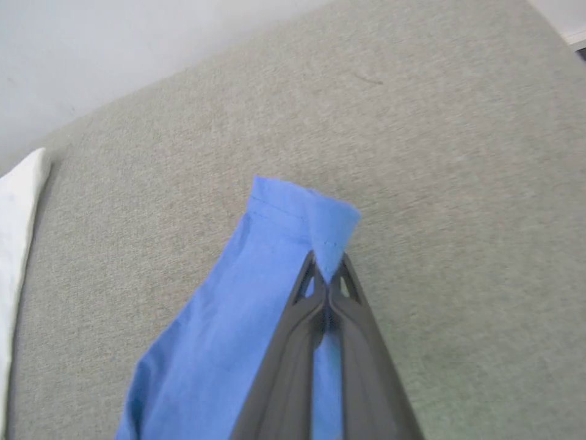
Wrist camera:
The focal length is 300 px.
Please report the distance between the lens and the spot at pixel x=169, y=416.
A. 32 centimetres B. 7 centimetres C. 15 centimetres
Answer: C
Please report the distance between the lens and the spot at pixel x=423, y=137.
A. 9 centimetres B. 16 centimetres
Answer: B
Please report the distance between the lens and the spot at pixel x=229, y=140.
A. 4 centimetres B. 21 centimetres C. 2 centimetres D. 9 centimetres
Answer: B
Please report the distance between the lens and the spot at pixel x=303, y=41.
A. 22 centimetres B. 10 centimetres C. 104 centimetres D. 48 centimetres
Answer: A
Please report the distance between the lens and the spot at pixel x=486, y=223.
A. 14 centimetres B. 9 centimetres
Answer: A
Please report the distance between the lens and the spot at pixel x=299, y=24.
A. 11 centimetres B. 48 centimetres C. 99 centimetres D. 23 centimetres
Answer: D
